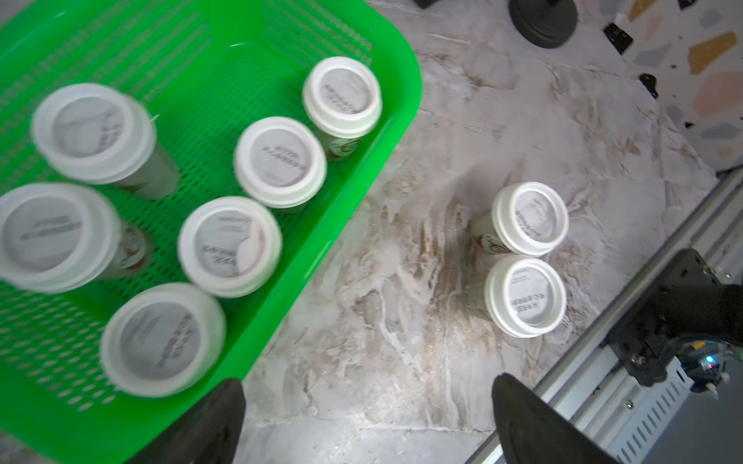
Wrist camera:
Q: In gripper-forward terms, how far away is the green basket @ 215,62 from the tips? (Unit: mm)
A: That'd be 293 mm.
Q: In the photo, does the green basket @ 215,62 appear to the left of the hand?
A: yes
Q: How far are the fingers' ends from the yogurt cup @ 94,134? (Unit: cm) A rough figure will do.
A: The gap is 26 cm.
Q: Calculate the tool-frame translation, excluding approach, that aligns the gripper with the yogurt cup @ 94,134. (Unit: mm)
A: It's 208 mm left and 67 mm up in the gripper's frame.
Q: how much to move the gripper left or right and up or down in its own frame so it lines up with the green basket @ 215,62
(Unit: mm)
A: Shift 175 mm left and 126 mm up.
